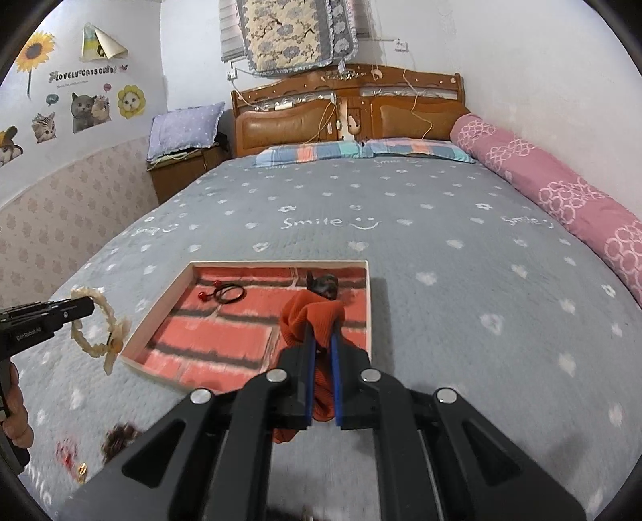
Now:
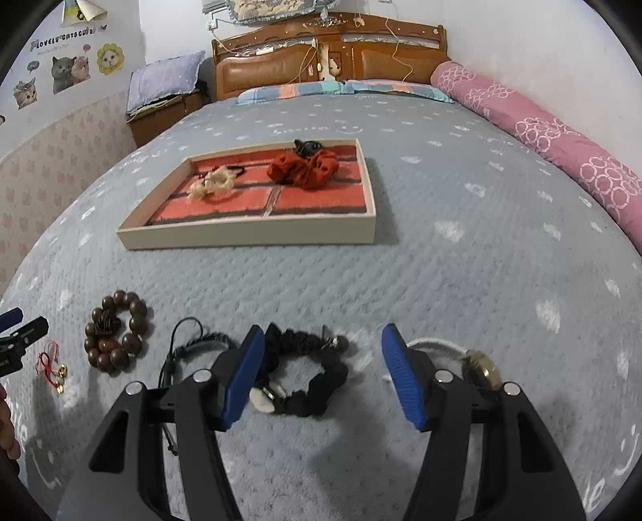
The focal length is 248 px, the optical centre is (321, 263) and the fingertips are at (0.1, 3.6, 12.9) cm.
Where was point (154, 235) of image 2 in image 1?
[153, 371]
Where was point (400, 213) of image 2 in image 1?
[403, 374]
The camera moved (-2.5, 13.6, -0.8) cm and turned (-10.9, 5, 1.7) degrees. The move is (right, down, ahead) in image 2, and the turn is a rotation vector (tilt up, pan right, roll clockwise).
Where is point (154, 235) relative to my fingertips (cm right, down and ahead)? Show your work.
Same point in image 1: (153, 371)
Lens distortion: too large to triangulate
Depth by eye ≈ 24.6 cm
Right of the camera ≈ -20.1 cm
Down from the camera ≈ -3.3 cm
From the fingertips = (right, down, depth) − fingertips = (-20.1, -3.3, 24.6) − (0.1, 3.6, 12.9) = (-20.2, -6.9, 11.7) cm
Between the fingers? no
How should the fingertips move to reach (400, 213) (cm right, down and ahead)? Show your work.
Same point in image 1: (403, 374)
Lens distortion: too large to triangulate
Depth by eye ≈ 28.4 cm
Right of the camera ≈ 9.5 cm
Down from the camera ≈ -6.1 cm
From the fingertips = (right, down, depth) − fingertips = (9.5, -6.1, 28.4) − (0.1, 3.6, 12.9) = (9.4, -9.7, 15.5) cm
Between the fingers? no
